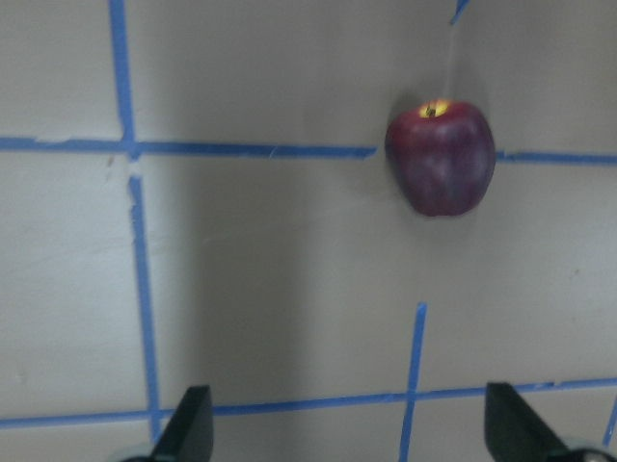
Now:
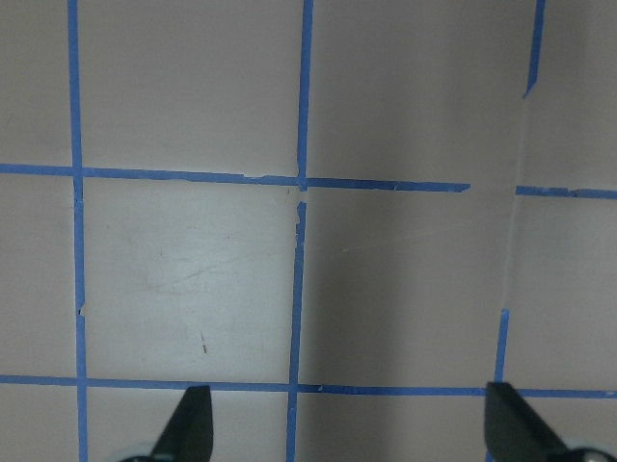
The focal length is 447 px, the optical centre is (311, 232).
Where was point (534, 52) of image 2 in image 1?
out of view
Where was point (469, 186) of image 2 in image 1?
[374, 151]
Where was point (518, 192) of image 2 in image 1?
hidden
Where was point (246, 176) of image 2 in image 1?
[39, 141]
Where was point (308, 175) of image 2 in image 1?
[138, 139]
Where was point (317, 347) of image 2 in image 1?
[180, 365]
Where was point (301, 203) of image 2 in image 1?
[133, 178]
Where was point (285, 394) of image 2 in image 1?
[145, 422]
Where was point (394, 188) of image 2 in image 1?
[270, 154]
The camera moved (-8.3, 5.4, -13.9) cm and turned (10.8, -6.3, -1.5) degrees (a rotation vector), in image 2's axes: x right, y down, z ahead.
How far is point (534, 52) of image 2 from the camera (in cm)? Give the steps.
Same point in image 1: out of view, so can't triangulate
Estimated depth ≈ 47.2 cm
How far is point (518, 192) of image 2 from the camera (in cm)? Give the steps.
Same point in image 1: hidden, so can't triangulate
Estimated depth ≈ 49.3 cm
